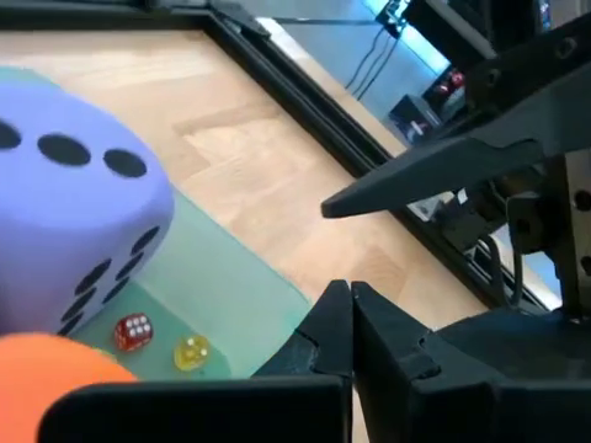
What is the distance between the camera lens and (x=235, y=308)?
21.1 centimetres

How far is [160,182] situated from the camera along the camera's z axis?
168 mm

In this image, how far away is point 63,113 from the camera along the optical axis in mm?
160

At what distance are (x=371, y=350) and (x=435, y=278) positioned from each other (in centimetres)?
34.0

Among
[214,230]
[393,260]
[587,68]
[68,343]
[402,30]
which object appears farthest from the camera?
[402,30]

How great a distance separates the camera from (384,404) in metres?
0.072

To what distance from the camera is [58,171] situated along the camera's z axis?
14.0 centimetres

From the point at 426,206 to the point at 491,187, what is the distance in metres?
0.069

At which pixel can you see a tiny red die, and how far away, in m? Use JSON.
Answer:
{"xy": [133, 330], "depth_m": 0.191}

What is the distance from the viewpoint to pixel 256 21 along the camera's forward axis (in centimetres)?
49.3

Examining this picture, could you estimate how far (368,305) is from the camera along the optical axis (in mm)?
88

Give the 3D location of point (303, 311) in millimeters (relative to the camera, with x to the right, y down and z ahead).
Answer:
(4, 44, 193)

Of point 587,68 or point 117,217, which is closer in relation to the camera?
point 587,68

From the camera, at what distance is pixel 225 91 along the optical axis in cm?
39.4

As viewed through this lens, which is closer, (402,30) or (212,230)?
(212,230)

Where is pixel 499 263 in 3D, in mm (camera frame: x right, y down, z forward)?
(228, 47, 433)

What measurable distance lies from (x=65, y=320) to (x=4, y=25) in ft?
0.795

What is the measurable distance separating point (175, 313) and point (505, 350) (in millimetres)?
169
